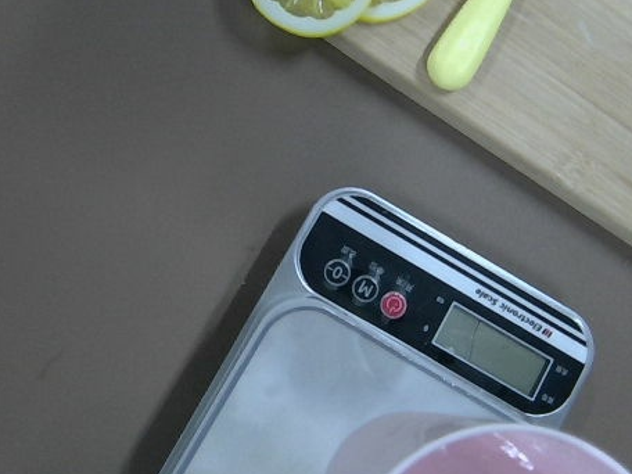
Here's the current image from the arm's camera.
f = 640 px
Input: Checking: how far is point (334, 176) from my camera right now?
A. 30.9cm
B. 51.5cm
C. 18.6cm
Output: A
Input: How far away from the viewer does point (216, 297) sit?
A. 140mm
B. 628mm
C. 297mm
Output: C
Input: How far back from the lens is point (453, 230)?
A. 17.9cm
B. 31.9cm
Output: B
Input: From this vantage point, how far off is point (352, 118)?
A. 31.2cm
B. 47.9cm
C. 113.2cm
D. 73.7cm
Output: A
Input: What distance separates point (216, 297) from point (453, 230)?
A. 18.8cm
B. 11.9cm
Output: B
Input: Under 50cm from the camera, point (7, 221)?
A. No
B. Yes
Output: B
